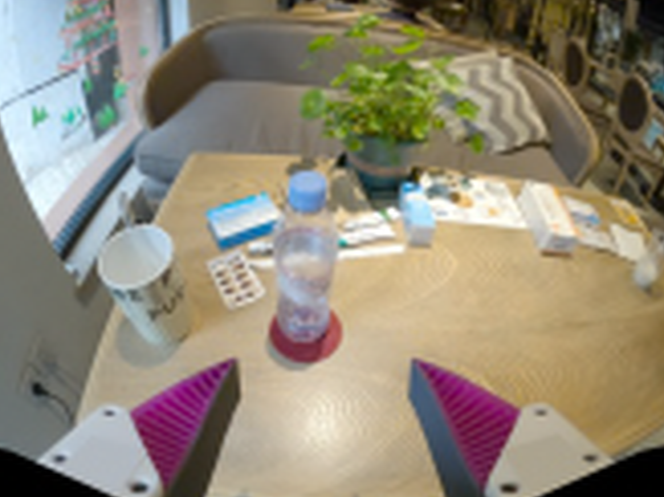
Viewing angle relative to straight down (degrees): 43 deg
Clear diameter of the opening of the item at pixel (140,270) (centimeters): 8 cm
